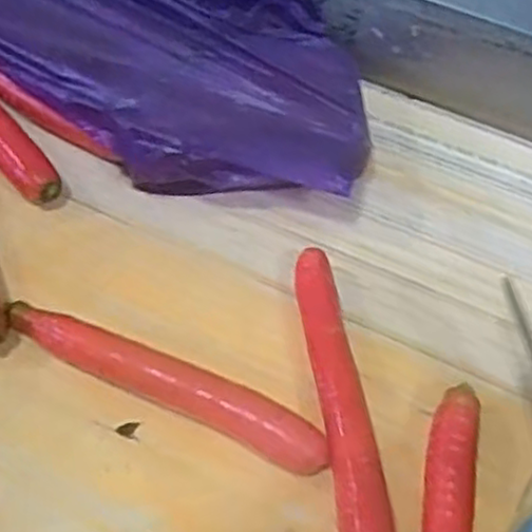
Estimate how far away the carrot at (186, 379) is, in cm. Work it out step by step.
Edge pixels: (9, 304), (329, 458)
True span ≈ 25.7 cm
Apparent span = √((329 − 9)² + (458 − 304)²) = 355 px
Focal length ≈ 770 px
Distance = focal length × true span ÷ apparent span = 770 × 25.7 ÷ 355 = 55.7 cm
